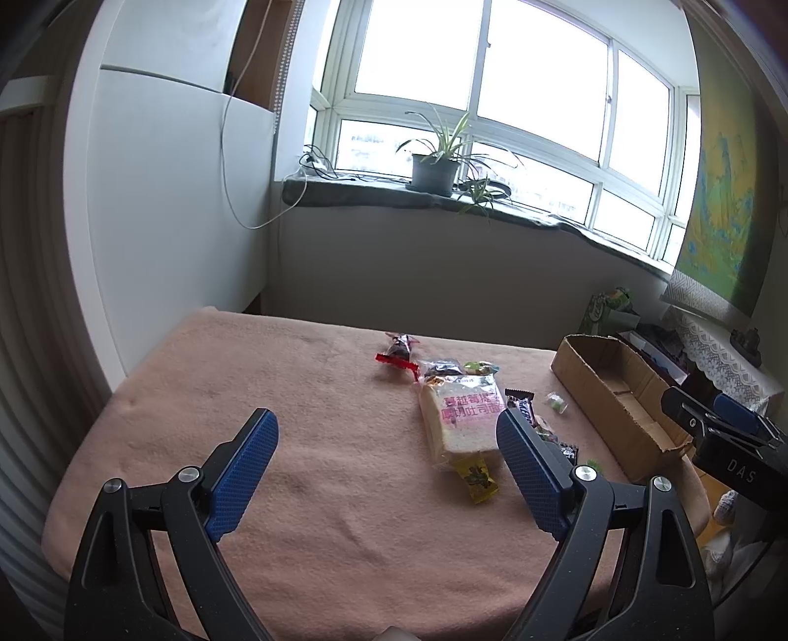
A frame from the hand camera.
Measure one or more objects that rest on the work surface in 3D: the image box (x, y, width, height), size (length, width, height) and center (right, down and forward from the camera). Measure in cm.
yellow snack packet: [452, 456, 47, 48]; [4.7, 2.2, 2.7]; [7.6, 14.6, 24.6] cm

